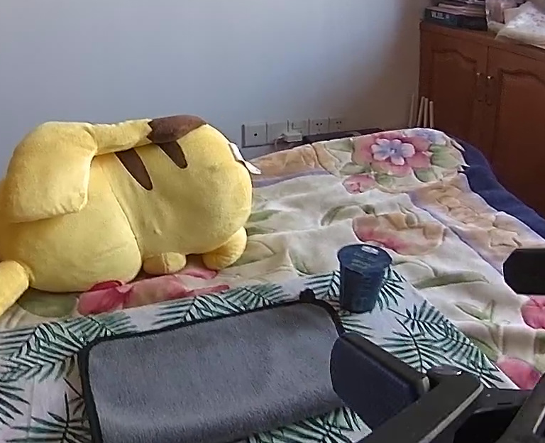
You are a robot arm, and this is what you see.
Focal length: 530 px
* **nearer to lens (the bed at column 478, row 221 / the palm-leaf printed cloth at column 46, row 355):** the palm-leaf printed cloth
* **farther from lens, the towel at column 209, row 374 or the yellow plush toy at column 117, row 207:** the yellow plush toy
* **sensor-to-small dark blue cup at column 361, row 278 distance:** 61.5 cm
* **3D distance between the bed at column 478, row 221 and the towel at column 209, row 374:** 60.6 cm
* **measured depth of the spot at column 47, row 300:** 63.9 cm
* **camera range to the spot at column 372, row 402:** 11.9 cm
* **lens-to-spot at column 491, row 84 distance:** 161.6 cm
